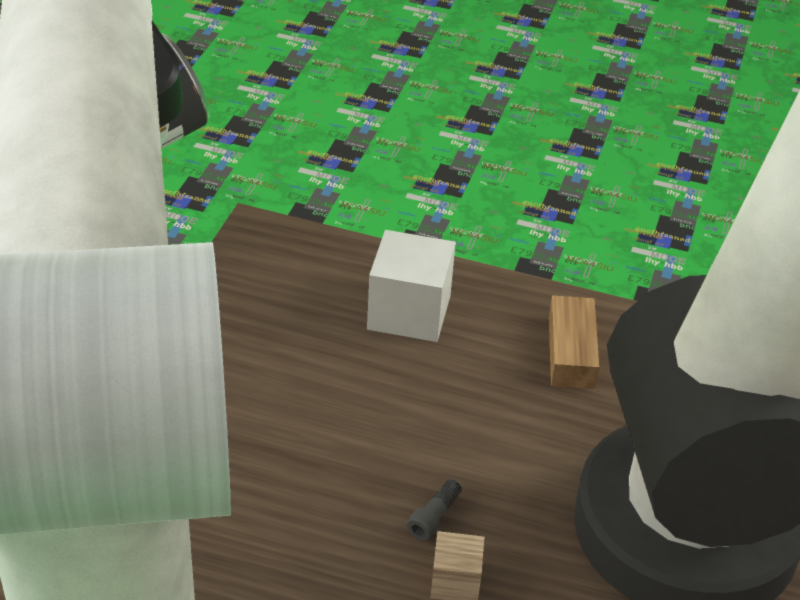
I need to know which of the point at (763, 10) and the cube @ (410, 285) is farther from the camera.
The point at (763, 10)
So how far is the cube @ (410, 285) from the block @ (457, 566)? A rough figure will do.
About 23 cm
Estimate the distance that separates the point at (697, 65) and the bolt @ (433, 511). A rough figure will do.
About 222 cm
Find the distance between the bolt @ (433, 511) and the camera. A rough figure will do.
About 92 cm
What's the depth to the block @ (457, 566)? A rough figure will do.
About 87 cm
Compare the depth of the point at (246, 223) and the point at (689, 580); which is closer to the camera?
The point at (689, 580)
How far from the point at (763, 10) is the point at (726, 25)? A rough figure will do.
About 11 cm
